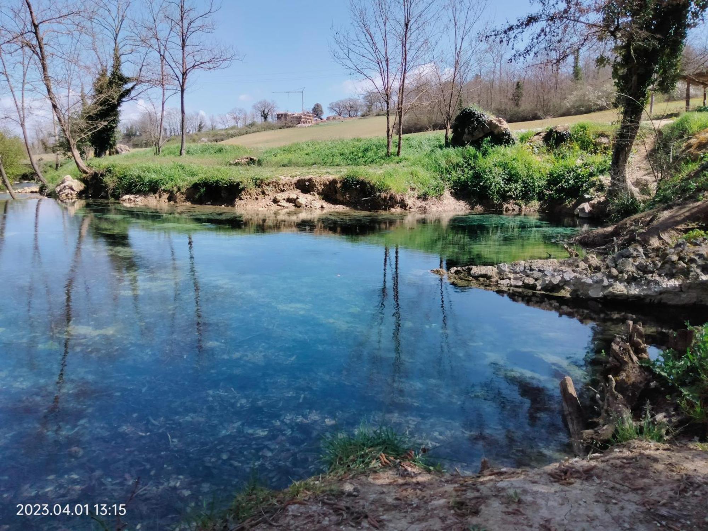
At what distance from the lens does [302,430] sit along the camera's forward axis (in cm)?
363

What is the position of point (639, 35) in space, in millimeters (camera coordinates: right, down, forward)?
(6806, -5466, 11672)

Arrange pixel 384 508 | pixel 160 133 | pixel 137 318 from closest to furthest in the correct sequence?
1. pixel 384 508
2. pixel 137 318
3. pixel 160 133

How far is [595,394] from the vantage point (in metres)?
4.19

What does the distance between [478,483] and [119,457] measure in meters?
2.29

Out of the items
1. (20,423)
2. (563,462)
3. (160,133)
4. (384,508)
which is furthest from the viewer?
(160,133)

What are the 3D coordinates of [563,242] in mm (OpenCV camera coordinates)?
(5011, -556, 11750)

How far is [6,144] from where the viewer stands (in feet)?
116

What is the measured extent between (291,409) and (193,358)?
1.49m

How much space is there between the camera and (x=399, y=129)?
23312 millimetres

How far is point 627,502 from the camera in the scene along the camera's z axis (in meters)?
2.31

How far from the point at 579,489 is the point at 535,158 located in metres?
20.1

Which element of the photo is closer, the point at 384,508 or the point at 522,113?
the point at 384,508

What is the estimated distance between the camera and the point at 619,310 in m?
6.71

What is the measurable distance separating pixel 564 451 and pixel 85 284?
7.16 m

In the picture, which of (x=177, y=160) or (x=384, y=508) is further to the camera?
(x=177, y=160)

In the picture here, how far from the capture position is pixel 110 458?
3.21 metres

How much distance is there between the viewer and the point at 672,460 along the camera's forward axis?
2719mm

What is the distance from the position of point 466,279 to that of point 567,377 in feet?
14.9

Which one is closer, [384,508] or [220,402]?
[384,508]

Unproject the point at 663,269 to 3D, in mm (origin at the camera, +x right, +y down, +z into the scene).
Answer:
(4361, 57, 6914)

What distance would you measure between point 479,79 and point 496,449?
3680cm

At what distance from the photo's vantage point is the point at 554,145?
71.9 feet
